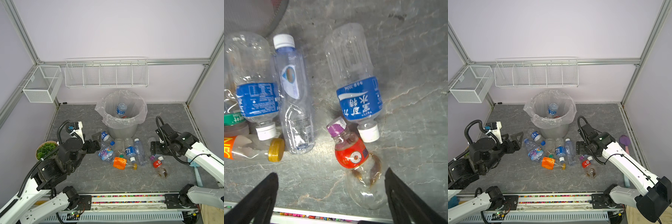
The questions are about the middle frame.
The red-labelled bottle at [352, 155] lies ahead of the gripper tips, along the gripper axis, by 3.1 inches.
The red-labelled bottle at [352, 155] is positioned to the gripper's right.
